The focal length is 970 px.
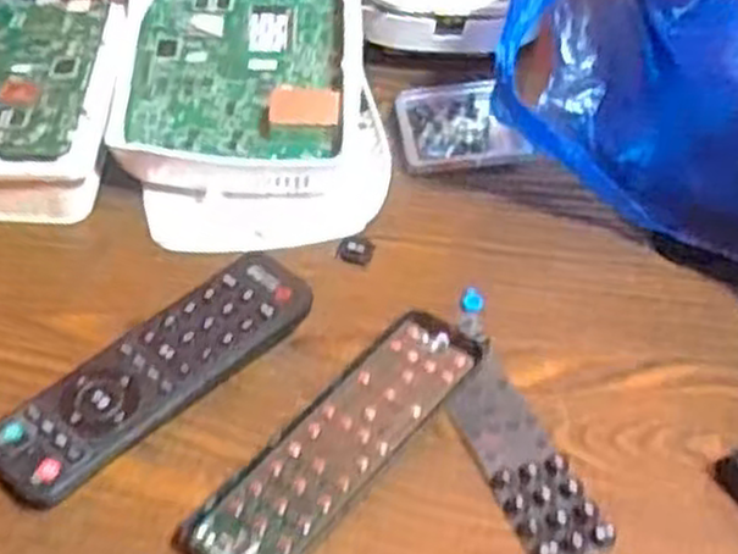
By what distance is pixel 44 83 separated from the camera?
50.3 centimetres

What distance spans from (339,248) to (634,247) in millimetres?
154

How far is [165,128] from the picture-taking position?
514 mm

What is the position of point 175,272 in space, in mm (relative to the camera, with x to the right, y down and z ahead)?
(-96, -2, 474)

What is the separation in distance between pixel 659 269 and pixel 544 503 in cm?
16.4

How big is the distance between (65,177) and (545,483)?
267mm

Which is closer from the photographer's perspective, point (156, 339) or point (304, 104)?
point (156, 339)

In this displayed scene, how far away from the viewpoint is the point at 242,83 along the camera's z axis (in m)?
0.535

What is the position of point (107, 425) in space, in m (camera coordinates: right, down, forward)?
(-0.106, 0.060, 0.382)

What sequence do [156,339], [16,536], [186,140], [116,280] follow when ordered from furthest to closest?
[186,140] > [116,280] > [156,339] > [16,536]

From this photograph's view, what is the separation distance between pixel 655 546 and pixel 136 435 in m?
0.214

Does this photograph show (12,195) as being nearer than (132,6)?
Yes

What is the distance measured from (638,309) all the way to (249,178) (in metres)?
0.204

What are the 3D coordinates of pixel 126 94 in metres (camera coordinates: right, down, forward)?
(-0.133, -0.099, 0.524)

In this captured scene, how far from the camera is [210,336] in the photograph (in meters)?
0.418

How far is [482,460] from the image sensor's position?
407mm

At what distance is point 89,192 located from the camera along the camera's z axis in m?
0.485

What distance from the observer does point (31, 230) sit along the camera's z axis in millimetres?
472

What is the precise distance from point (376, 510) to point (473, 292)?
0.132m

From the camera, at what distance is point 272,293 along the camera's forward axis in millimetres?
437

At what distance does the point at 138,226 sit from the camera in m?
0.488

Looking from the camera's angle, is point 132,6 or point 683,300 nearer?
point 683,300

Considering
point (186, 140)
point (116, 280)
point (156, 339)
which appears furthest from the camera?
point (186, 140)
